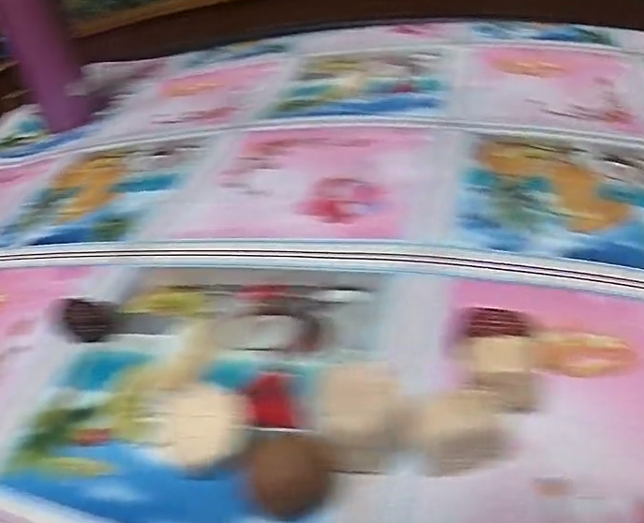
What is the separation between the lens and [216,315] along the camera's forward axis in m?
0.230

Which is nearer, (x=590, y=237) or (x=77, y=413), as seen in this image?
(x=77, y=413)

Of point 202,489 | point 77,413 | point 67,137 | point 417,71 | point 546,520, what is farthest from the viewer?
point 67,137

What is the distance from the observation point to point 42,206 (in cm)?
36.1

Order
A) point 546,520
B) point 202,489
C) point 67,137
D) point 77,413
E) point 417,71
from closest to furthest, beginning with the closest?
point 546,520
point 202,489
point 77,413
point 417,71
point 67,137

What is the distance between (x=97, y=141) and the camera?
0.444 m

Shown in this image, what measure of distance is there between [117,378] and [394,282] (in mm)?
115

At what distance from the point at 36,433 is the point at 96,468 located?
3.7cm

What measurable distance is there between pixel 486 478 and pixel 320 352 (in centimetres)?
7.6

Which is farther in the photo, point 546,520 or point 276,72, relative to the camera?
point 276,72

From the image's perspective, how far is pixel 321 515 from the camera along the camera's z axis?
0.150 metres

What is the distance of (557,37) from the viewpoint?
17.49 inches

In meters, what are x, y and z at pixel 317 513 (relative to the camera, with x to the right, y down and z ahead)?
(0.000, 0.070, 0.151)

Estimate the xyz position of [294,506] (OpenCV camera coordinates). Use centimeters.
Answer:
(-0.6, 6.5, 14.4)

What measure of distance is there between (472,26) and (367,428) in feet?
1.443

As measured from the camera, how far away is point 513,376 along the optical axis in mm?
159

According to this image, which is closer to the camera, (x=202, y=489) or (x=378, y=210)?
(x=202, y=489)

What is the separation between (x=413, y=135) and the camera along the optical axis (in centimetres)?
34.2

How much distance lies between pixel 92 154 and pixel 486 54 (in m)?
0.319

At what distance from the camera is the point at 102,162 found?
39.9cm

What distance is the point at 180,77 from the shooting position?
0.536m

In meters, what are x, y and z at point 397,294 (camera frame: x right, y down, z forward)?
(0.029, 0.012, 0.223)

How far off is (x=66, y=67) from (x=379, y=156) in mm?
326
